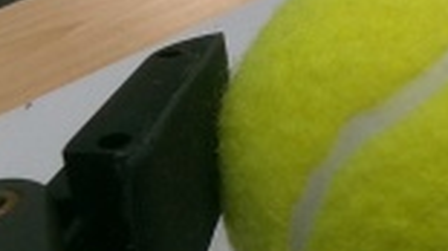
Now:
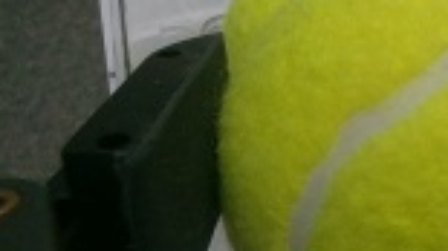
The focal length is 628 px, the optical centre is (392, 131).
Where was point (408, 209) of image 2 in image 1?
moved
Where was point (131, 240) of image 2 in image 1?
on the gripper
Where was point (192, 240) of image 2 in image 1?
on the gripper
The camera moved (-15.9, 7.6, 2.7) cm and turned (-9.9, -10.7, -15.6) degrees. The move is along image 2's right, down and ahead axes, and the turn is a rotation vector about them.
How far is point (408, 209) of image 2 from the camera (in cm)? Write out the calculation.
Match in image 1: it moved, so can't triangulate
Depth by eye ~ 7.7 cm
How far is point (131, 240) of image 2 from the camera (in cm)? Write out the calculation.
Match in image 1: it moves with the camera, so can't triangulate
Depth by eye ~ 7.7 cm
